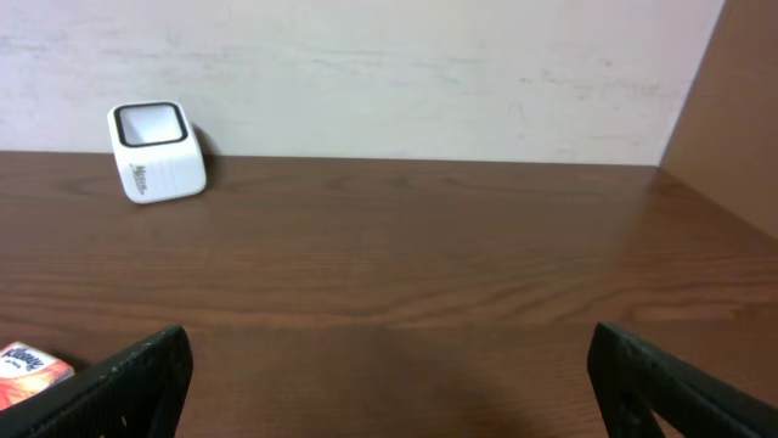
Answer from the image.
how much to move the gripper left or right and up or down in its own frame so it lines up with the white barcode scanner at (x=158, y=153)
25.9 cm to the left, 4.7 cm down.
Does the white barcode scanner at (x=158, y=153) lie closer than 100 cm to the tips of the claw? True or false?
True.
